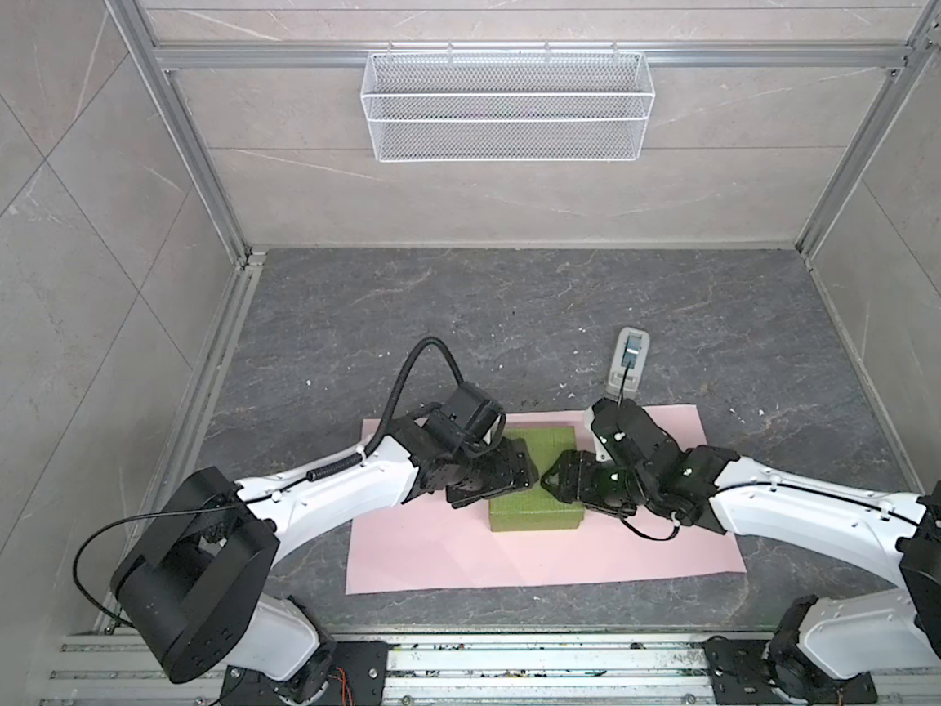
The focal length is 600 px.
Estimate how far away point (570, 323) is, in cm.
111.2
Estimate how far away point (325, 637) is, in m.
0.649
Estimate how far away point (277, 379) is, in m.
1.032
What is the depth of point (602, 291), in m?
1.160
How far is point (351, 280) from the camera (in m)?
1.173
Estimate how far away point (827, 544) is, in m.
0.520
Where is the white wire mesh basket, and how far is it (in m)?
(423, 113), 0.955 m
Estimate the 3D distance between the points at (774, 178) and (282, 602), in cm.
106.3
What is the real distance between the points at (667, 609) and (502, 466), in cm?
30.3
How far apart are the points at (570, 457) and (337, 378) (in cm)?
46.3
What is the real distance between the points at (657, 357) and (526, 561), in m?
0.428
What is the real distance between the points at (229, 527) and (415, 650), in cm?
42.3
